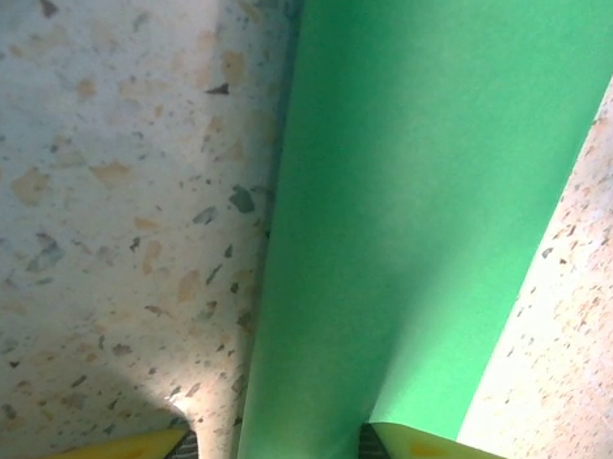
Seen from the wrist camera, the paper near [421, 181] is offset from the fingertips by 0.021 m right.
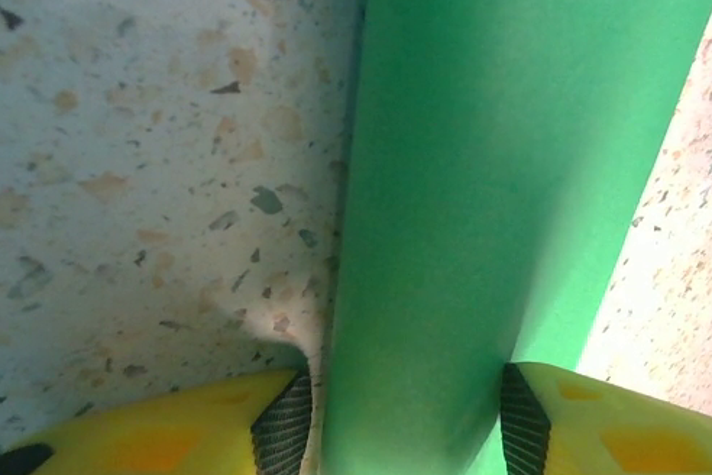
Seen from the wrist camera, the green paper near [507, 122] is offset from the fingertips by 0.013 m right.
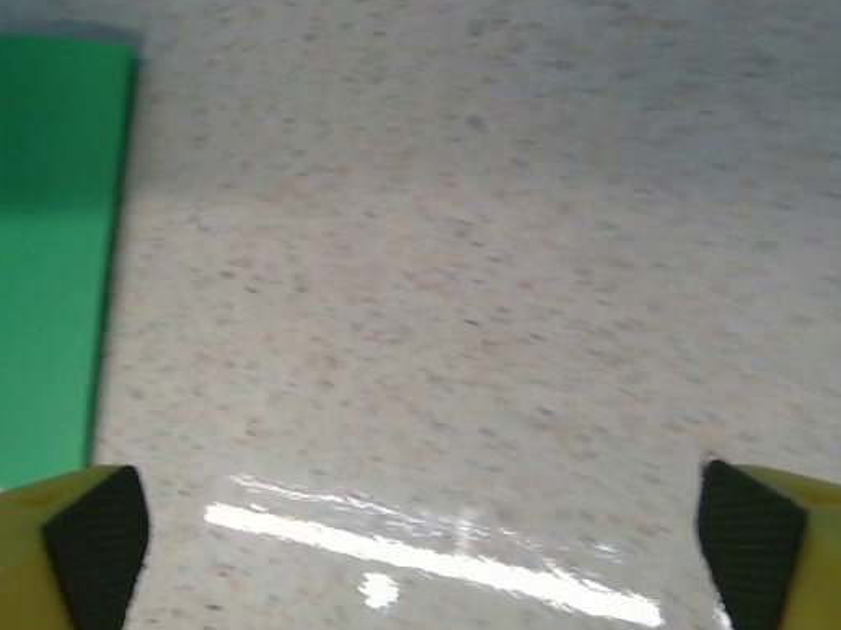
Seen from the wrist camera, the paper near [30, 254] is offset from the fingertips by 0.169 m left.
